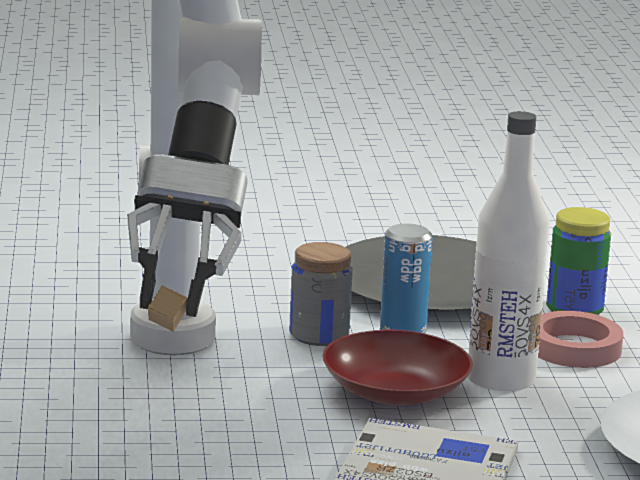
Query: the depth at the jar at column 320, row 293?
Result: 232 centimetres
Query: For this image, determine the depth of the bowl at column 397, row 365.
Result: 229 centimetres
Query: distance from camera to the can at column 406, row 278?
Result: 231 centimetres
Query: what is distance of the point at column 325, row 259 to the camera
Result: 231 centimetres
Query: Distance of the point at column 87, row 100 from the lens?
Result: 319 centimetres
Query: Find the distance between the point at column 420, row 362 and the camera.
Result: 228 centimetres
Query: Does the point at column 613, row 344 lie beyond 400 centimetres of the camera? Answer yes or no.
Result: no
